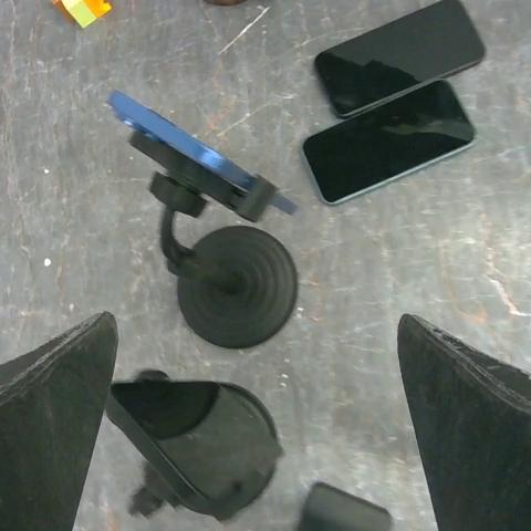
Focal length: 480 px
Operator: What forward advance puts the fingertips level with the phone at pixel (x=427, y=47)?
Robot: about 35.4 cm
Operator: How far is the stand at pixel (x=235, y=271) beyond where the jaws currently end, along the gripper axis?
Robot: about 19.0 cm
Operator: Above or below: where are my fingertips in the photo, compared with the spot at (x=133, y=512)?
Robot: above
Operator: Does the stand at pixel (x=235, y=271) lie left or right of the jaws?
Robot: left
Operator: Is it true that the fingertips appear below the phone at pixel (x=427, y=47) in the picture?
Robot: yes
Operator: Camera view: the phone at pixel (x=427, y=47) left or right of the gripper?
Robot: right
